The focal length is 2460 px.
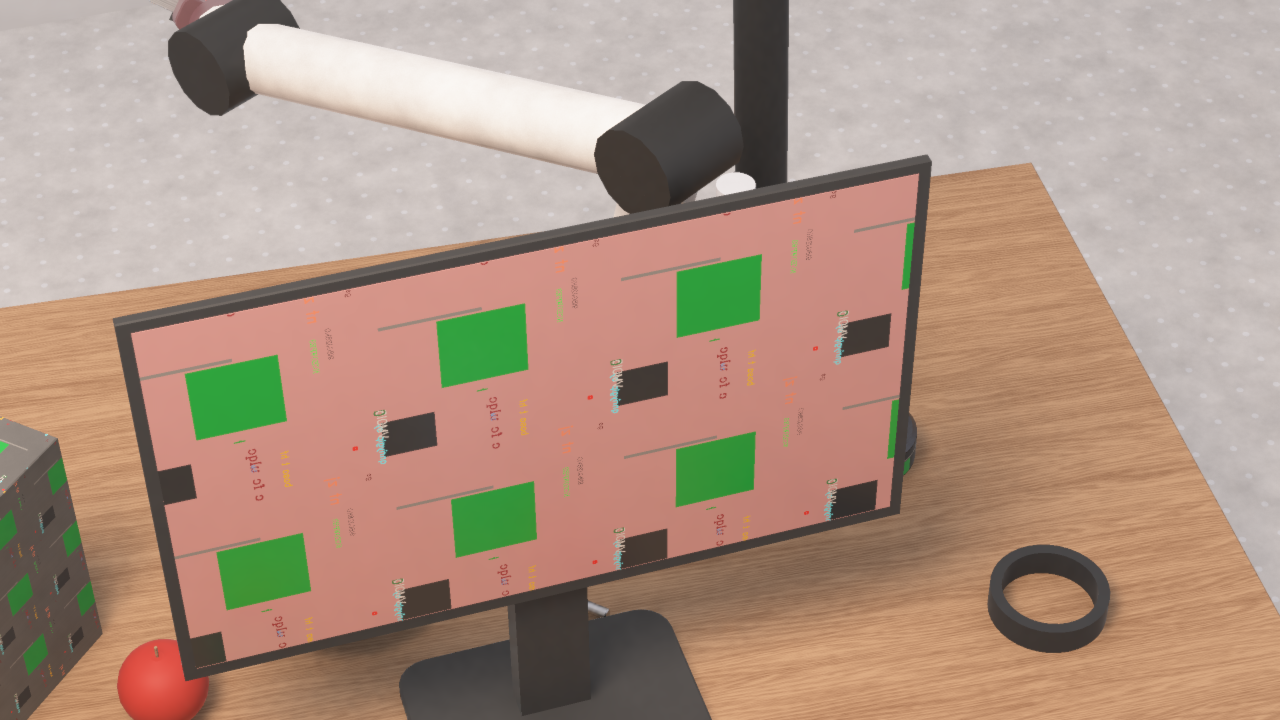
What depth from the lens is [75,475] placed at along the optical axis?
2.079m

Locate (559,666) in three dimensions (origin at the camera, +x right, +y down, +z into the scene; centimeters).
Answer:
(-6.0, 23.0, 184.4)

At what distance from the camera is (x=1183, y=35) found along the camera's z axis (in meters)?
3.982

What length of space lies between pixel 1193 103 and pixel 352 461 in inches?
98.38

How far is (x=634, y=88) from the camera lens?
12.742 feet

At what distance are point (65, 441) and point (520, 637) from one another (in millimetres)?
522

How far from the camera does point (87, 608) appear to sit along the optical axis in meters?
1.912

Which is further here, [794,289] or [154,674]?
[154,674]

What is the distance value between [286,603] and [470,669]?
246 millimetres

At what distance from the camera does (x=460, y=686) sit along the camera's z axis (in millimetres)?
1891

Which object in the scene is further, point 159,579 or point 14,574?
point 159,579

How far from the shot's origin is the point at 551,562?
175.2 centimetres

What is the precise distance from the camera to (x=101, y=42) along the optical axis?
157.00 inches

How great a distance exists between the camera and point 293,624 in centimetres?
171.3

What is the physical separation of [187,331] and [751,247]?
37.0 cm

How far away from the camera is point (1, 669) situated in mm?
1827

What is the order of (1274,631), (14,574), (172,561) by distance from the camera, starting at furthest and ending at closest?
(1274,631), (14,574), (172,561)

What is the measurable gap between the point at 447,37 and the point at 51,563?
2.254m

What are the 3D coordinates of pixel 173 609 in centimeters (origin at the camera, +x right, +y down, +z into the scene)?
(-31.7, 16.9, 166.8)

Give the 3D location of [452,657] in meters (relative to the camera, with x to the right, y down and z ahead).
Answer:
(-0.146, 0.232, 1.913)

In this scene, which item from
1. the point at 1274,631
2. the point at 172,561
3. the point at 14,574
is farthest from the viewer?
the point at 1274,631

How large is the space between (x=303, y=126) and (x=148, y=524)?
1852mm
